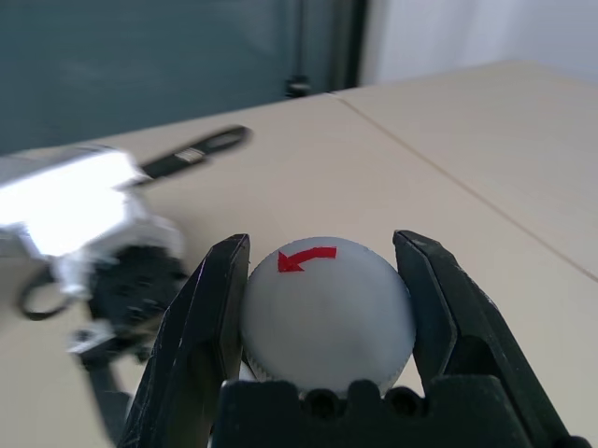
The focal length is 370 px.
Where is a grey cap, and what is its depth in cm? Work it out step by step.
Position in the image: (328, 314)
Edge pixels: (241, 316), (412, 316)
Apparent size = 412 - 241 = 171 px
Actual size ≈ 4.7 cm
Depth = focal length × actual size / apparent size = 370 × 4.7 / 171 = 10.2 cm
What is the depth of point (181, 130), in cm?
67.5
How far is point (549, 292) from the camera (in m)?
0.398
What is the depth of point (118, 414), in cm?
17.1
